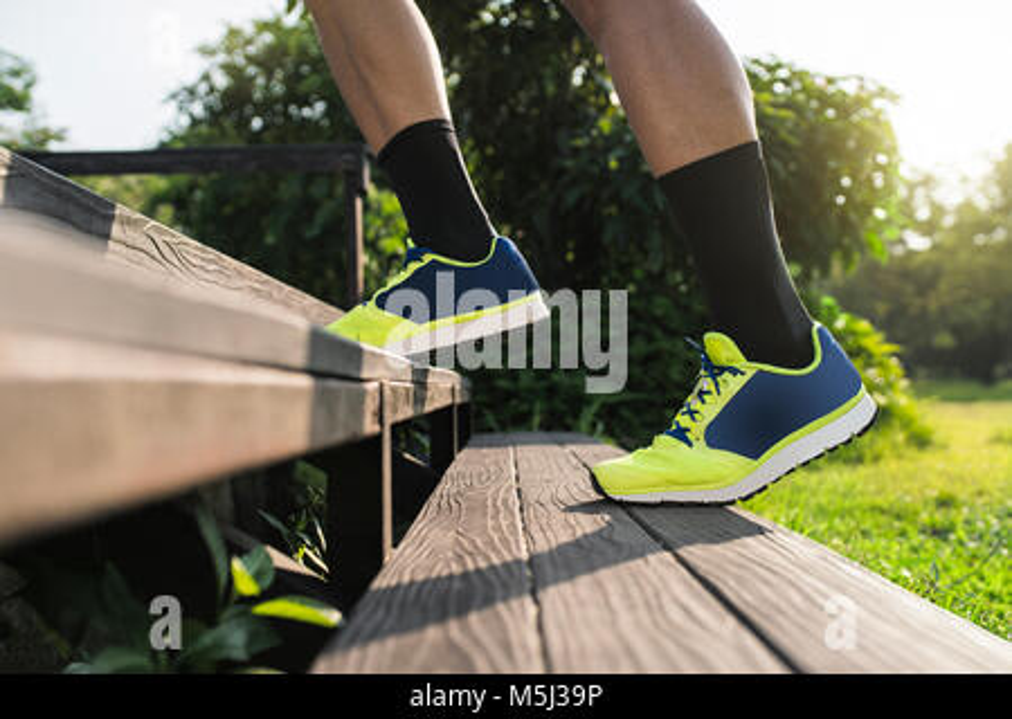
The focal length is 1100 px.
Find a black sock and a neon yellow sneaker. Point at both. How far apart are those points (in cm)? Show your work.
Black sock: pixel (741, 255), depth ≈ 98.9 cm
Neon yellow sneaker: pixel (745, 428), depth ≈ 102.2 cm
Offset across the image ≈ 15.8 cm
Depth offset = 102.2 - 98.9 = 3.3 cm
Straight-line distance = √(offset across the image² + depth offset²) = √(15.8² + 3.3²) = 16.1 cm
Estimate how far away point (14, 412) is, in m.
0.47
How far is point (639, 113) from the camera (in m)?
1.00
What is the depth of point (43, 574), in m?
0.77
